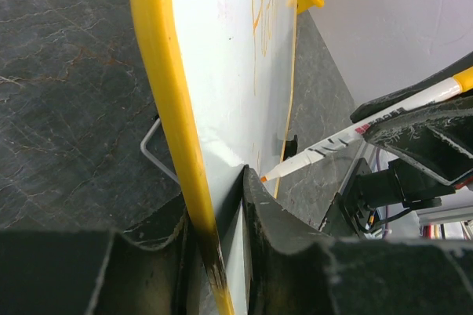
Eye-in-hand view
If the hand keeps moving straight where it points, how far until the fingertips are level with the marker at (456, 85)?
0.053 m.

Which way should the end effector shift to line up with the marker at (456, 85), left or right?
Right.

